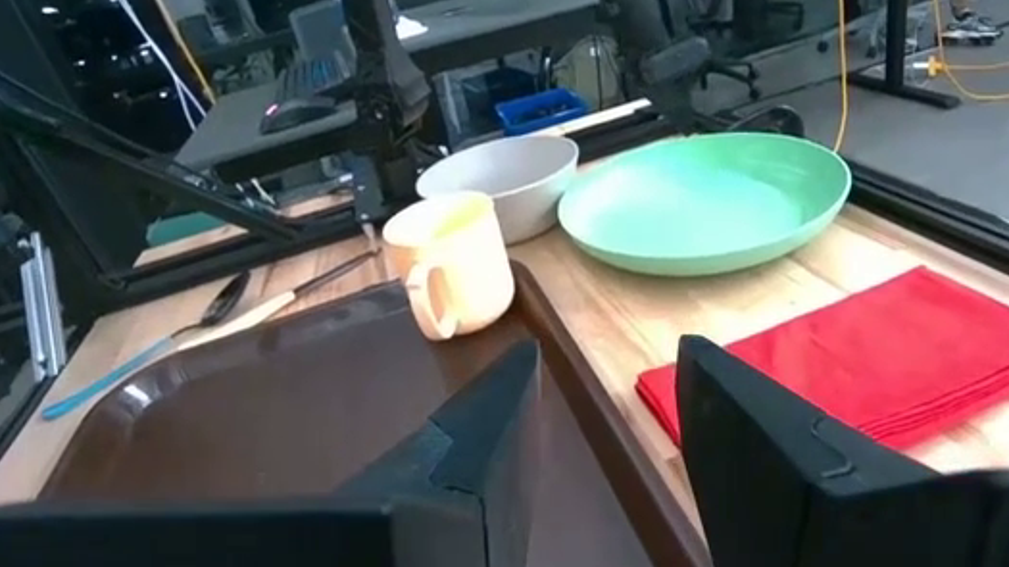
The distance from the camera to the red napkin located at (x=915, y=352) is 0.360 m.
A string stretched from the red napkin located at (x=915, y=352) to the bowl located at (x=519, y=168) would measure 0.445 m.
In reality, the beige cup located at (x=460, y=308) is 0.080 m wide.
